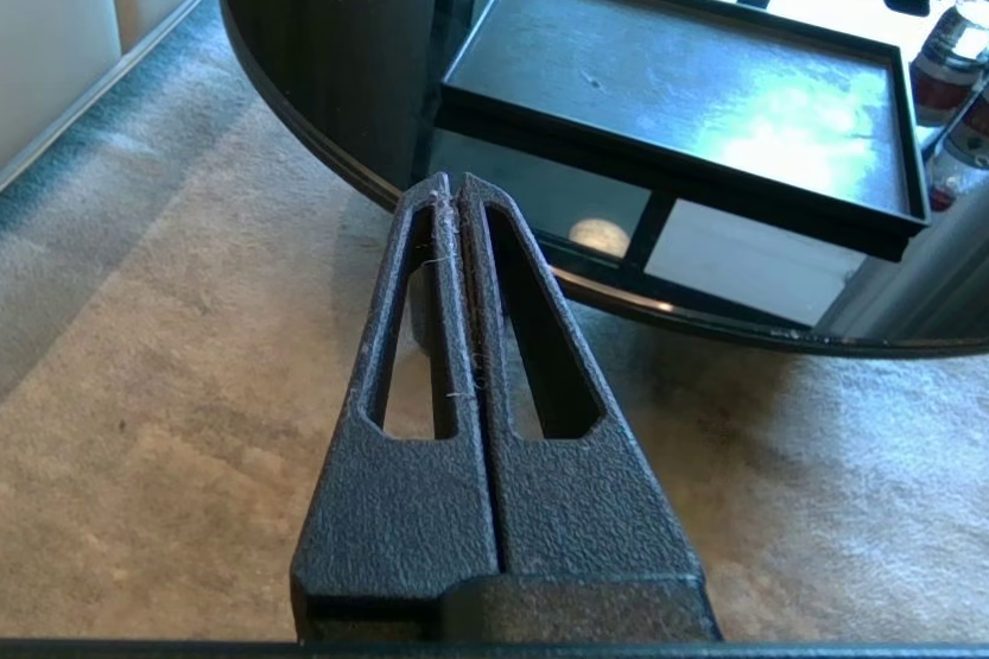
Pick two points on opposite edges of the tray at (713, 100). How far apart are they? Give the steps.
Actual size ≈ 36.2 cm
Endpoints: (471, 29), (919, 161)
Size in the image = sqrt((919 - 471)^2 + (161 - 29)^2) = 467 px
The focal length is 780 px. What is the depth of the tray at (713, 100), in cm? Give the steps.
Depth = focal length * actual size / size in the image = 780 * 36.2 / 467 = 60.5 cm
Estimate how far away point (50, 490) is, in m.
0.829
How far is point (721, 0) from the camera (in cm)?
71.6
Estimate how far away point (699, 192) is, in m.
0.555
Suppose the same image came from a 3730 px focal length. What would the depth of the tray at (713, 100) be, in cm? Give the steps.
Depth = focal length * actual size / size in the image = 3730 * 36.2 / 467 = 289.1 cm
